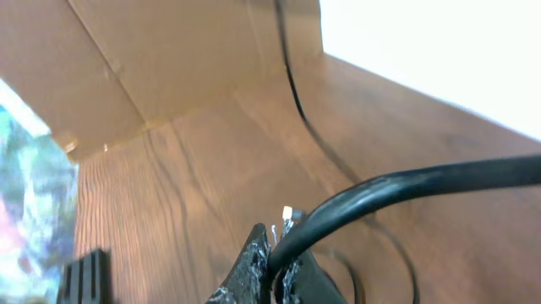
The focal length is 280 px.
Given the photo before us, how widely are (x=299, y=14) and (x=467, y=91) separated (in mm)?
492

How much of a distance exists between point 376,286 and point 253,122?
1.489ft

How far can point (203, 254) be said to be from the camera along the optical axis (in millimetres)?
447

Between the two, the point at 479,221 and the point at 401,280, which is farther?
the point at 479,221

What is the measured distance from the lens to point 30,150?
692 mm

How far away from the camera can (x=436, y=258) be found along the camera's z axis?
0.362 metres

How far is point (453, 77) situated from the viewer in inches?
21.67

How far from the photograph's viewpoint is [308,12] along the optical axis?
809 mm

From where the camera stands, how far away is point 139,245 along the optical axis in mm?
492

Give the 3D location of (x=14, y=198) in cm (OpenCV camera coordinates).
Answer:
(-68.1, 12.7, 73.1)

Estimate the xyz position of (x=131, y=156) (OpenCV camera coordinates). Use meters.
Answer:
(-0.352, 0.015, 0.704)

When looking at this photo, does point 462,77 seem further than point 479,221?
Yes

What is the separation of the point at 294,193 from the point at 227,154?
199 millimetres

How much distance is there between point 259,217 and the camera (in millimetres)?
476

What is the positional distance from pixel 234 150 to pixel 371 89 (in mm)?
374

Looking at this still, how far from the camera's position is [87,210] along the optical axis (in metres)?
0.590

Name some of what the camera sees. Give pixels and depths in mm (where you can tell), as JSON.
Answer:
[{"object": "black cord", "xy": [423, 183]}, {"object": "thinner black cable", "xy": [291, 84]}, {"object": "cardboard panel", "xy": [169, 58], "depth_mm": 721}]

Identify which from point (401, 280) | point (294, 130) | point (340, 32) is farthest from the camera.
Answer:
point (340, 32)
